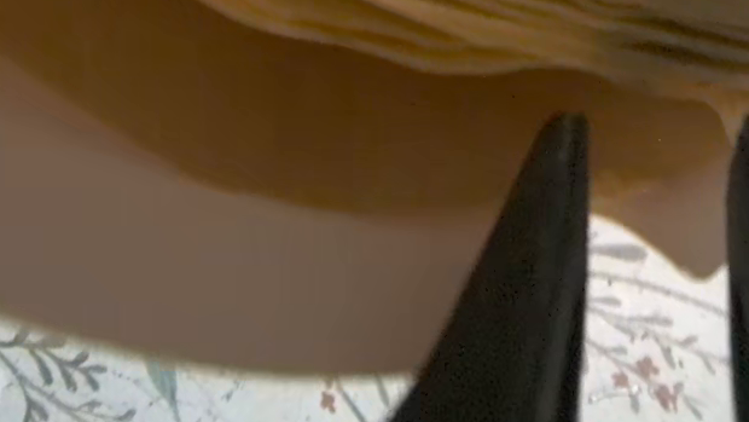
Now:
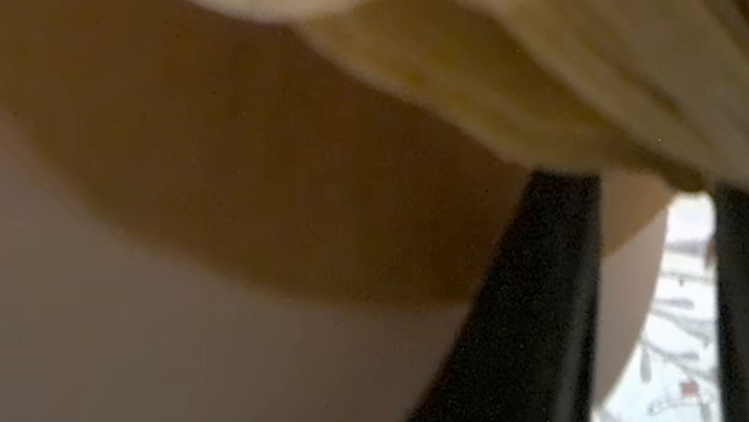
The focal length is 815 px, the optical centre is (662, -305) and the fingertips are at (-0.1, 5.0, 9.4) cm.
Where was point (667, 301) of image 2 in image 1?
[599, 299]
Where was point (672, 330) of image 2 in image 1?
[606, 328]
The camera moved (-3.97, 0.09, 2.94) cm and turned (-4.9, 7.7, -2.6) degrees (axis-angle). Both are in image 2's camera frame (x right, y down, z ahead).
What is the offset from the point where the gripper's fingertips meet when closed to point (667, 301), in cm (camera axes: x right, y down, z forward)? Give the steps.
In image 1: (599, 299)
Lens distortion: small
With the camera's turn undone = (599, 299) rotated by (4.9, -7.7, 2.6) degrees = (469, 203)
Shift in x = 469 - 667 = -198 px
Pixels from centre = 469 - 662 = -193 px
Depth = (focal length * move right - pixels from centre * move ahead) / shift = (815 * (-3.97) - (-193) * 2.94) / (-198) = (-3235.55 - (-567.42)) / (-198) = -2668.13 / (-198) = 13.5 cm
Right of the camera ≈ 0.1 cm
Down from the camera ≈ 9.4 cm
Offset = (right, down, depth) - fingertips = (0.1, 9.4, 13.5) - (-0.1, 5.0, 9.4) = (0.2, 4.4, 4.1) cm
Between the fingers? no
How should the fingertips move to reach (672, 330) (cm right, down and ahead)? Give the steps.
In image 1: (606, 328)
Lens distortion: small
With the camera's turn undone = (606, 328) rotated by (4.9, -7.7, 2.6) degrees = (475, 229)
Shift in x = 475 - 672 = -197 px
Pixels from centre = 475 - 662 = -187 px
Depth = (focal length * move right - pixels from centre * move ahead) / shift = (815 * (-3.97) - (-187) * 2.94) / (-197) = (-3235.55 - (-549.78)) / (-197) = -2685.77 / (-197) = 13.6 cm
Right of the camera ≈ 0.2 cm
Down from the camera ≈ 9.9 cm
Offset = (right, down, depth) - fingertips = (0.2, 9.9, 13.6) - (-0.1, 5.0, 9.4) = (0.3, 4.9, 4.2) cm
Between the fingers? no
